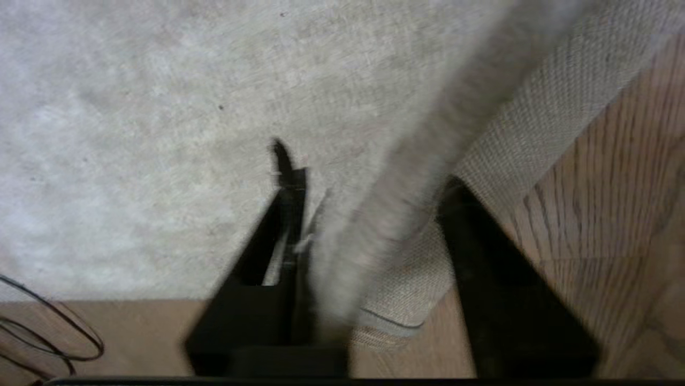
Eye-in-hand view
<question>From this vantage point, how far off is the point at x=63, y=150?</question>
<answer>Roughly 36.9 cm.</answer>
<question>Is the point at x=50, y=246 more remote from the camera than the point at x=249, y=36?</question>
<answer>Yep.</answer>
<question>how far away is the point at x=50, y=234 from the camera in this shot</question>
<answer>Roughly 45.8 cm.</answer>
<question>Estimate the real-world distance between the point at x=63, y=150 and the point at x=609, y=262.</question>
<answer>Roughly 55.0 cm.</answer>
